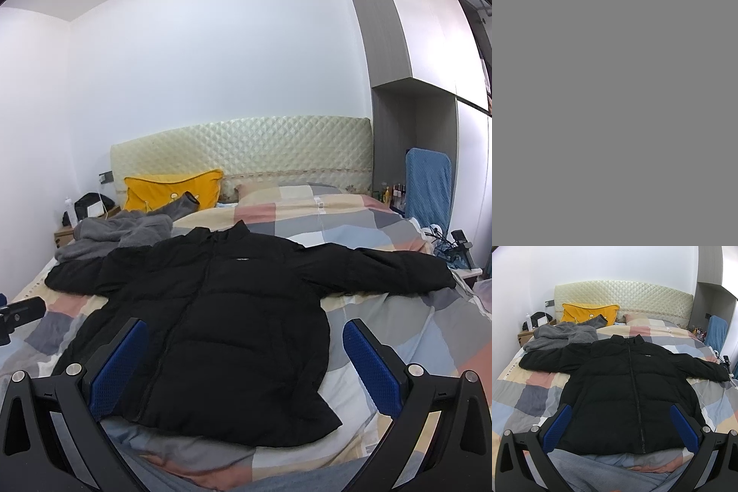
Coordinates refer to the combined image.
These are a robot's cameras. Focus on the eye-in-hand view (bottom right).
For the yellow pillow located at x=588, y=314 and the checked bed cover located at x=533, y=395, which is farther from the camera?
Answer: the yellow pillow
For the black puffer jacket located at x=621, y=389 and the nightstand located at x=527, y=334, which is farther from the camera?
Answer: the nightstand
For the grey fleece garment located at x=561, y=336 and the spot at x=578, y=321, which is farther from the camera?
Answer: the spot at x=578, y=321
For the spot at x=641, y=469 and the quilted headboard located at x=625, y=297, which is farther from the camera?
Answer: the quilted headboard located at x=625, y=297
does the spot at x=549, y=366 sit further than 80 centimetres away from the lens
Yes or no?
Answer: no
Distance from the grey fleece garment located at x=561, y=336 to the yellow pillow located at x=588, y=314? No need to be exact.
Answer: 0.52 metres
